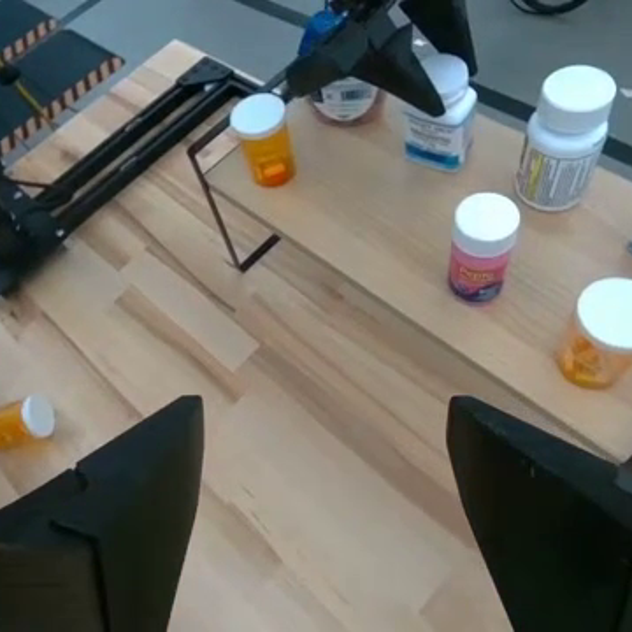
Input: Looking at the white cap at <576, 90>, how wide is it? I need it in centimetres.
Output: Approx. 4.1 cm
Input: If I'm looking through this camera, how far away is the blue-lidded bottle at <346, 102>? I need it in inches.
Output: Approx. 19.3 in
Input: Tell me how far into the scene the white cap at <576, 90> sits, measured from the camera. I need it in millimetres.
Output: Approx. 352 mm
